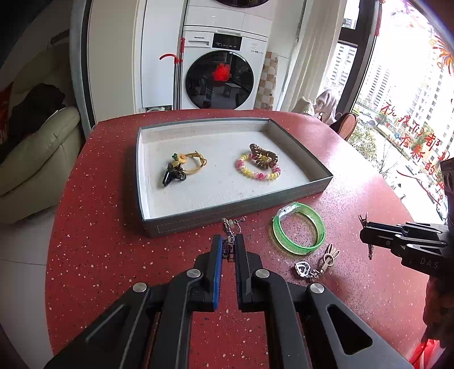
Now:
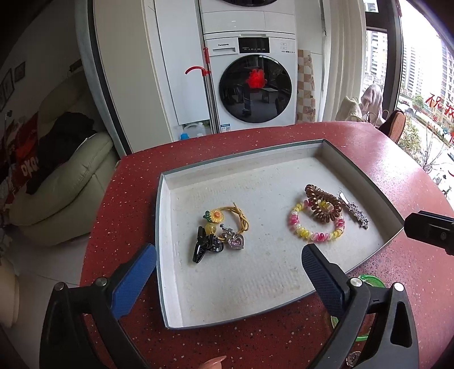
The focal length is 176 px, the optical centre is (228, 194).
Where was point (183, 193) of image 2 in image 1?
[154, 145]
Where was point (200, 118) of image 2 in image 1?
[163, 103]
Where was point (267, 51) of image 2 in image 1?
[238, 49]
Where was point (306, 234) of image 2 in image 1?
[249, 172]
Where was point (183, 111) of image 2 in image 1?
[149, 95]
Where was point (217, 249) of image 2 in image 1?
[182, 177]
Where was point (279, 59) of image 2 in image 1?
[247, 57]
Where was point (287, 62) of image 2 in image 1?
[254, 61]
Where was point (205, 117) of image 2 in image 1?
[167, 102]
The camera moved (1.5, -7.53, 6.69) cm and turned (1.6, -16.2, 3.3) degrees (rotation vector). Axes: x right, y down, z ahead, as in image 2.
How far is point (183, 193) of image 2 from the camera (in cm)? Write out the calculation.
Same point in image 1: (154, 145)
Lens distortion: too large to triangulate
Estimated depth ≈ 26.3 cm
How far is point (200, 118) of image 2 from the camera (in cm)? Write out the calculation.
Same point in image 1: (163, 103)
Lens distortion: too large to triangulate
Estimated depth ≈ 113.4 cm
